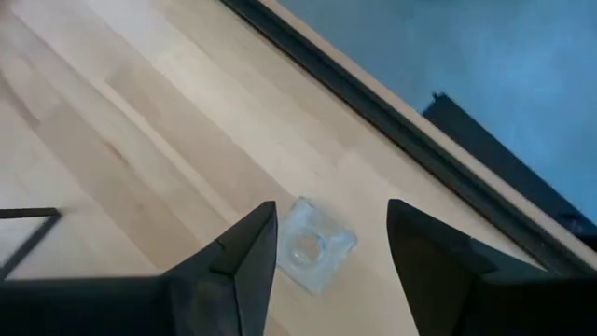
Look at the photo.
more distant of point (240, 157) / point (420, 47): Point (420, 47)
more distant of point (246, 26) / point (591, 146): Point (591, 146)
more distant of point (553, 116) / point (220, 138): Point (553, 116)
